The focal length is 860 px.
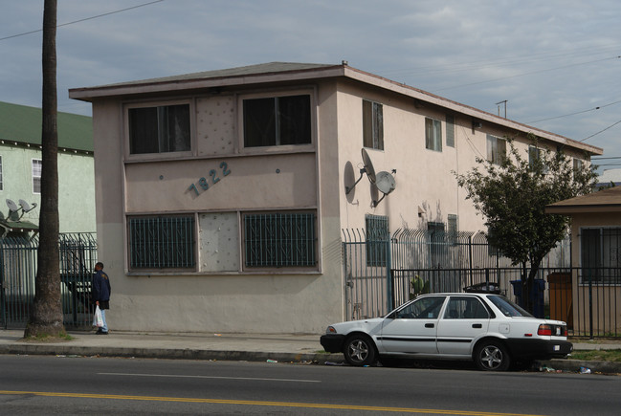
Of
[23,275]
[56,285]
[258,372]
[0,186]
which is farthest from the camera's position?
[0,186]

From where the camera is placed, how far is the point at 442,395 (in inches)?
444

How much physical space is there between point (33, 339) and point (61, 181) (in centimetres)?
1743

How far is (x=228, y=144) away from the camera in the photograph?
21406 mm

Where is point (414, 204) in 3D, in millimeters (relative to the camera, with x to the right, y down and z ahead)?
(2954, -108, 24391)

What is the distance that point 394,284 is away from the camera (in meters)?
20.9

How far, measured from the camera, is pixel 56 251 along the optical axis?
773 inches

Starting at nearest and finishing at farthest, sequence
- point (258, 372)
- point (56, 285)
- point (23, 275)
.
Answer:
1. point (258, 372)
2. point (56, 285)
3. point (23, 275)

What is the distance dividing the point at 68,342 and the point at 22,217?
50.4 feet

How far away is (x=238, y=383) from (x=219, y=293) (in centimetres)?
899

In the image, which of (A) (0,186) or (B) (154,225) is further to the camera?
(A) (0,186)

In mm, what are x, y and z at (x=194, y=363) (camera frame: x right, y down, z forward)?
(-2191, 2952, 16297)

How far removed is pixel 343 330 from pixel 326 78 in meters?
7.28

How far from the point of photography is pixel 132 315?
2247 cm

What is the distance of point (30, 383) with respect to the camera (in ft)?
42.3

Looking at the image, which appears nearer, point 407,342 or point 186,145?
point 407,342

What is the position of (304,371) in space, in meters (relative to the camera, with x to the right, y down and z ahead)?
(-0.10, 2.77, 14.59)

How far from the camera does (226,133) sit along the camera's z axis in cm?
2142

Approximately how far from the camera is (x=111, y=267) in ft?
74.3

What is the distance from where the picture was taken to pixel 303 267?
2078cm

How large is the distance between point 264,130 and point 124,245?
486 centimetres

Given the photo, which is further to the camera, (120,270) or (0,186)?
(0,186)

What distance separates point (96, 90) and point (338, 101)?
6477mm
